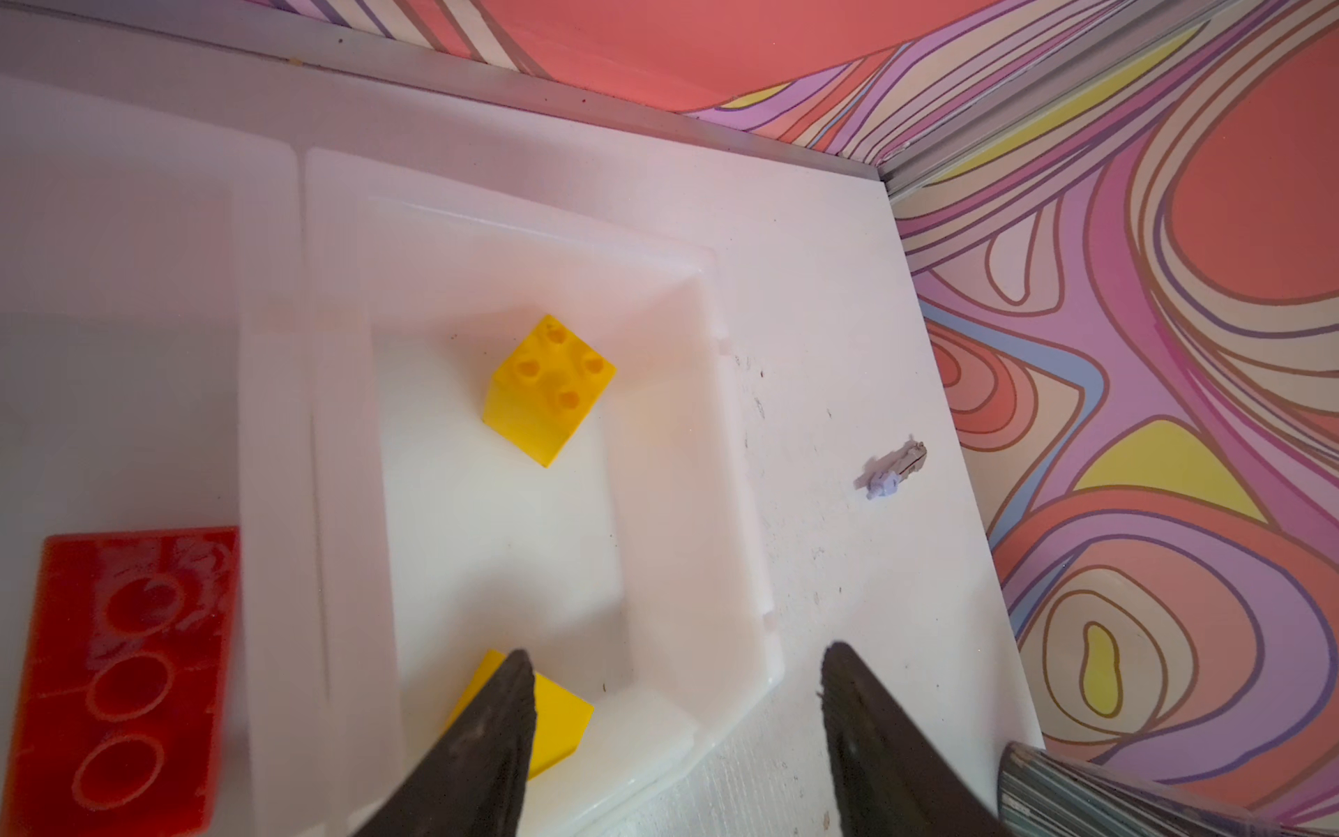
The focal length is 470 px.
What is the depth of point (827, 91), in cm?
35.7
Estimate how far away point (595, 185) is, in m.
0.242
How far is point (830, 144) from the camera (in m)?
0.433
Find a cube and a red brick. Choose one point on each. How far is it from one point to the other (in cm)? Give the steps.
Cube: at (547, 388), depth ≈ 16.5 cm
Red brick: at (123, 673), depth ≈ 10.4 cm
Offset across the image ≈ 10.1 cm
Depth offset = 16.5 - 10.4 = 6.1 cm
Total distance = sqrt(offset across the image^2 + depth offset^2) = sqrt(10.1^2 + 6.1^2) = 11.8 cm
